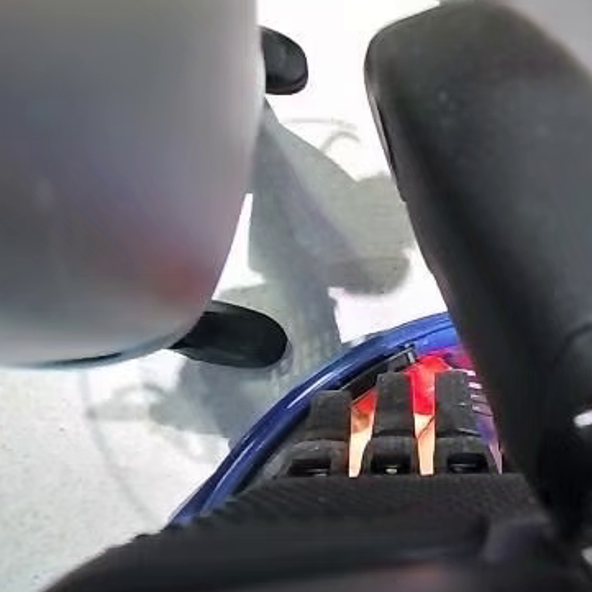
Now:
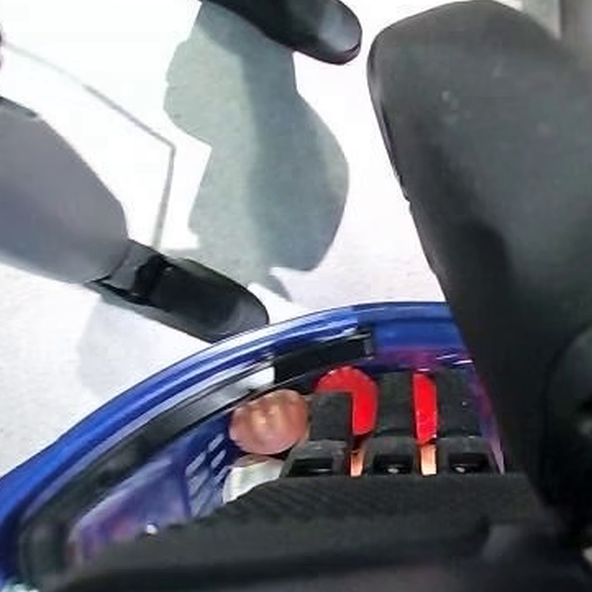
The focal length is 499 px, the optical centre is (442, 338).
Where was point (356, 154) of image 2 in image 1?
[326, 174]
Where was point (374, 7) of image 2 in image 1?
[312, 34]
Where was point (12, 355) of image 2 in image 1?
[71, 416]
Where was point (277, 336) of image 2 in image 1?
[346, 369]
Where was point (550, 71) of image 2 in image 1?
on the gripper
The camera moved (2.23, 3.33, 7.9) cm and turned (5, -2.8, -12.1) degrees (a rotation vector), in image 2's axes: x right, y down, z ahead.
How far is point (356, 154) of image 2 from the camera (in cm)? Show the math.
Match in image 1: (326, 174)
Lens distortion: small
Without the rotation = (326, 174) rotated by (-5, 2.8, 12.1) degrees = (385, 205)
Shift in y = 205 - 154 = 51 px
Pixels from centre = 205 - 338 = -133 px
Depth = (focal length × move down - pixels from centre × move ahead) / shift = (499 × 3.33 - (-133) × 7.9) / 51 = (1661.67 - (-1050.7)) / 51 = 2712.37 / 51 = 53.2 cm
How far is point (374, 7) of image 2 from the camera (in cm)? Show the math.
Match in image 1: (312, 34)
Lens distortion: small
Without the rotation = (312, 34) rotated by (-5, 2.8, 12.1) degrees = (401, 76)
Shift in y = 76 - 7 = 69 px
Pixels from centre = 76 - 338 = -262 px
Depth = (focal length × move down - pixels from centre × move ahead) / shift = (499 × 3.33 - (-262) × 7.9) / 69 = (1661.67 - (-2069.8)) / 69 = 3731.47 / 69 = 54.1 cm
